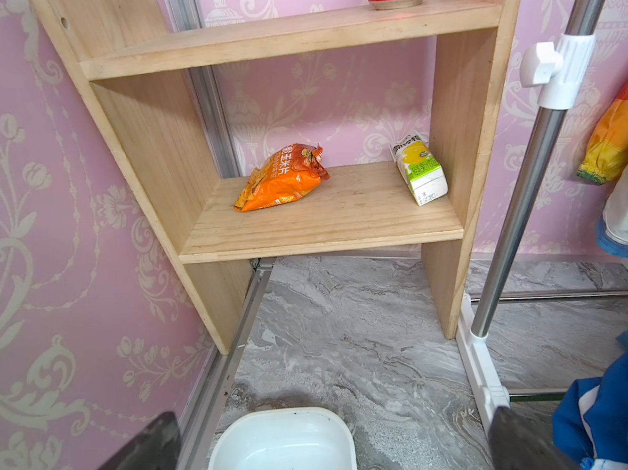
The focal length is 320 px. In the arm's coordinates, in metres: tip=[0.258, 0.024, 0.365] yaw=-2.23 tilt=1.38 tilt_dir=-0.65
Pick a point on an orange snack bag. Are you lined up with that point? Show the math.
Orange snack bag: pixel (293, 171)
Where the gripper would land if lowered vertically: below the picture
Error right in the picture ≈ -0.063 m
Error up in the picture ≈ 0.365 m
Picture right, in the arm's axes = (cos(yaw), sin(yaw)) = (cos(-2.23), sin(-2.23)) = (-0.612, -0.790)
Picture up, in the arm's axes = (-sin(yaw), cos(yaw)) = (0.790, -0.612)
Move = error right · picture right + error up · picture up = -0.063 · (-0.612, -0.790) + 0.365 · (0.790, -0.612) = (0.327, -0.174) m
New position = tip + move = (0.258, 0.024) + (0.327, -0.174) = (0.585, -0.150) m
Distance to move = √(0.327² + (-0.174)²) = 0.370 m
Lined up (within 0.02 m)? 0.370 ≥ 0.02, so no
